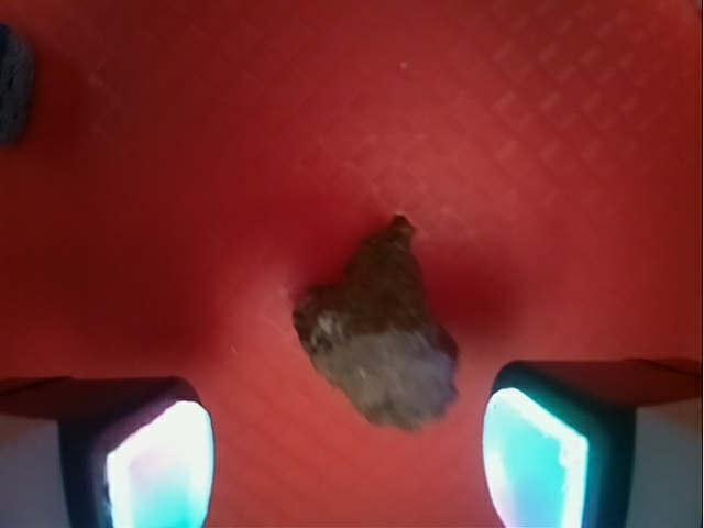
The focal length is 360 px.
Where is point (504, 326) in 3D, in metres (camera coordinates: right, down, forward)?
(0.057, 0.019, 0.119)

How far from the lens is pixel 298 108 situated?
10.2cm

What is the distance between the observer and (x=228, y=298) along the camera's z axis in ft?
0.363

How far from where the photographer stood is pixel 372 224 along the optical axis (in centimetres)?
11.0

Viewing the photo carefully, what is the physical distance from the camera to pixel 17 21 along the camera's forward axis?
0.295ft

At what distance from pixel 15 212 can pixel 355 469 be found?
5.37 inches

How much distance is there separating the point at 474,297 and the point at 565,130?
6.0cm

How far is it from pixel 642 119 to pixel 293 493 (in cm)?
17.5

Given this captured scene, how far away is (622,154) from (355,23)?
95mm

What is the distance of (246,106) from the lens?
101mm

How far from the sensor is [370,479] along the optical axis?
0.413 feet

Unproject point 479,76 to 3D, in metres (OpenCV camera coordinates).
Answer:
(0.043, -0.057, 0.104)

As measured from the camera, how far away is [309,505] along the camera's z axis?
0.126 meters

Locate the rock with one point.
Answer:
[380, 336]

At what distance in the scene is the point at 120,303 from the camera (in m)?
0.108
